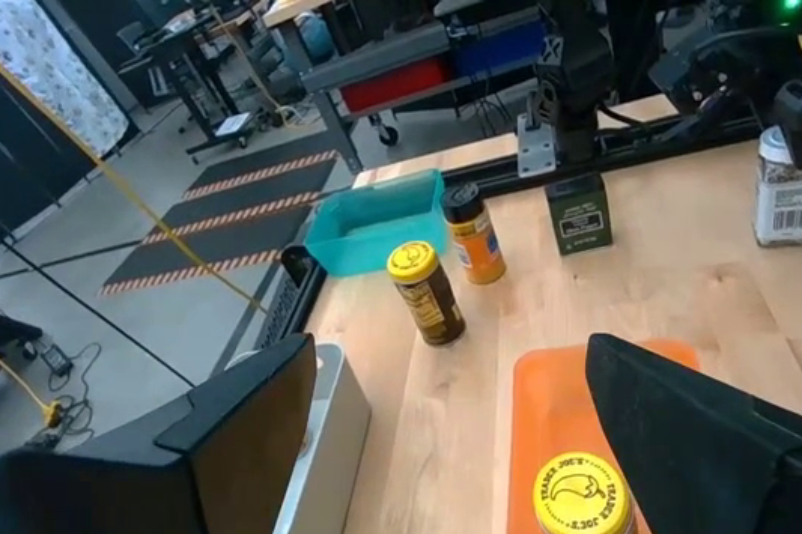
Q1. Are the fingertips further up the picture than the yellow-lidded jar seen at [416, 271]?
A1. No.

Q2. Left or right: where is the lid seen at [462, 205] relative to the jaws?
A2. The answer is right.

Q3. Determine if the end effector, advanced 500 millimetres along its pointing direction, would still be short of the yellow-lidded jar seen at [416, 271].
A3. no

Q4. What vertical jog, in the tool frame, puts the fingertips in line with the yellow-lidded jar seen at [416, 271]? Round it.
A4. The gripper should go 4 inches down.

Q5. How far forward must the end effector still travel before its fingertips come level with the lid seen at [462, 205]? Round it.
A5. I'd say 16 inches.

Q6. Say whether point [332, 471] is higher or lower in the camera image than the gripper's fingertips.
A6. In the camera image, point [332, 471] appears lower than the gripper's fingertips.

